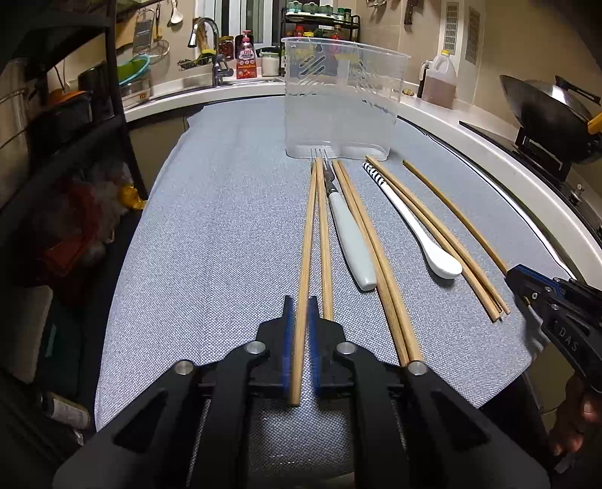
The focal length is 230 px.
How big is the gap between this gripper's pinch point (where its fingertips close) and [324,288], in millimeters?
18

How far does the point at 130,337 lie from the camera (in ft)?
0.340

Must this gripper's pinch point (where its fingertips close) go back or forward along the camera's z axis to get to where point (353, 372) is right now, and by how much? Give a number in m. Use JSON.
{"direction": "back", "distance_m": 0.065}

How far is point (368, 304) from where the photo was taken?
0.133 metres

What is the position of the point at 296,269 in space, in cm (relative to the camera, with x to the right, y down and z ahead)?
(-0.3, 1.6, 15.1)

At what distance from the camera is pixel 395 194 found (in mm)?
224

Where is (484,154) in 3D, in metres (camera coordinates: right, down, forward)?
(0.305, -0.151, 0.273)

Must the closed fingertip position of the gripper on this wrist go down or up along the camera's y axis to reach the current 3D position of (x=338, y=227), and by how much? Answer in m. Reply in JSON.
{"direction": "up", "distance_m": 0.047}

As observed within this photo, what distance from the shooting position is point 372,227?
17.8cm

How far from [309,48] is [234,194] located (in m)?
0.178

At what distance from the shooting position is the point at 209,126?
0.400 m

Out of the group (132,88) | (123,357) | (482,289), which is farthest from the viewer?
(132,88)

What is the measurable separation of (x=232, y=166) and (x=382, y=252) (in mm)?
199

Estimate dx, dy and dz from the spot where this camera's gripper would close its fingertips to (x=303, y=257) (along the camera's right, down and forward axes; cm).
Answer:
(0.1, -2.6, 2.6)

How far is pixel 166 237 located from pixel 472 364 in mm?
240

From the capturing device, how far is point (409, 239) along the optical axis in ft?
0.577

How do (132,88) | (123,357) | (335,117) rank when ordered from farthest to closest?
(132,88), (335,117), (123,357)

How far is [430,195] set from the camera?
0.230 m

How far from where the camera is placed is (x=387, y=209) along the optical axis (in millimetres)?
204

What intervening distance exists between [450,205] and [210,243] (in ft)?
0.793

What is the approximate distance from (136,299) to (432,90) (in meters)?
1.006

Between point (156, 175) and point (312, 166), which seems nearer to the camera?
point (312, 166)

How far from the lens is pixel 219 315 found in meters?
0.123

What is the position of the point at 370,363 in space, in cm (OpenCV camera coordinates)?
(2.3, 4.0, 6.7)

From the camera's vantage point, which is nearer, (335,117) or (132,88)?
(335,117)

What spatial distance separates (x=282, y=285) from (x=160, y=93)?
1370 mm

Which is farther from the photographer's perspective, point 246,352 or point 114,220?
point 114,220
